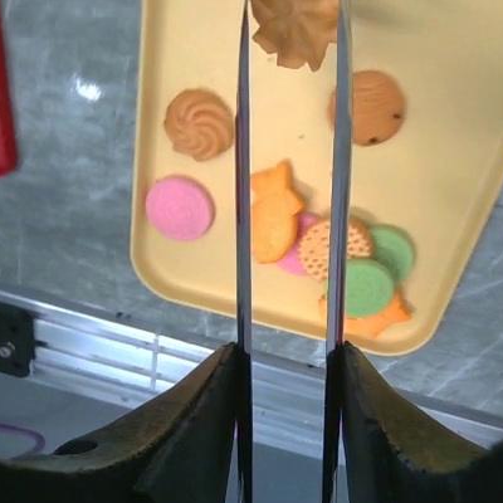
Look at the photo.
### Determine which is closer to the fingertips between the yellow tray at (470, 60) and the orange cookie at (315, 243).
the orange cookie

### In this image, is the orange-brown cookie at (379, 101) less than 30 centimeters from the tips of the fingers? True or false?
true

